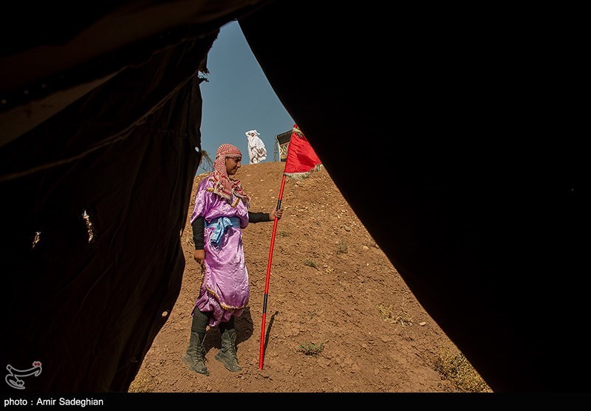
What size is the grey boot at <228, 350> along its longest edge?
0.29 m
Give me a length estimate for the girl in purple dress at <220, 259>.
1.53 m
How much distance lies between the purple satin dress at <221, 259> and the girl in purple dress at <220, 259>, point to point?
0.01 m
